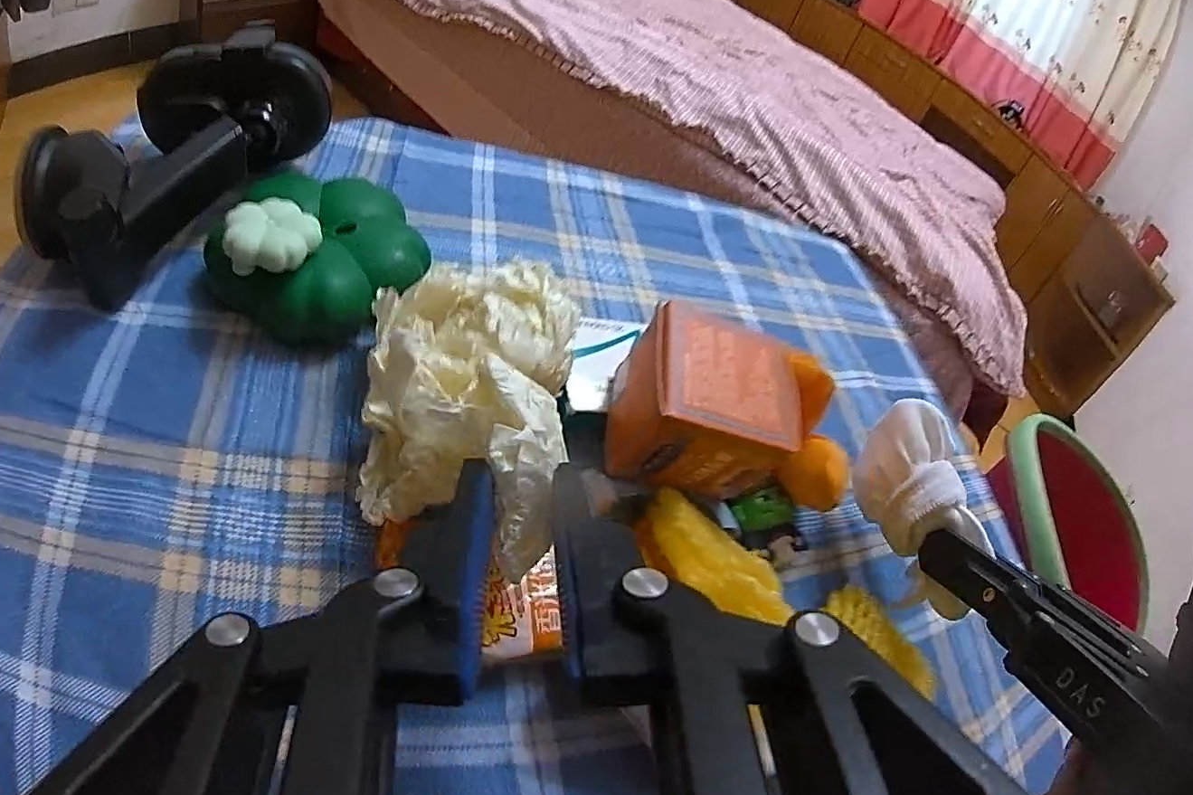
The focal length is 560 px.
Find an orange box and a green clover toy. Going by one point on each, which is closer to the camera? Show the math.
Orange box: at (704, 411), depth ≈ 15.3 cm
Green clover toy: at (321, 264), depth ≈ 19.7 cm
Comparison: 15.3 < 19.7
Answer: orange box
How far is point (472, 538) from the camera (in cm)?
9.1
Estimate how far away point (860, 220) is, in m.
0.689
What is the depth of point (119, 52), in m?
1.317
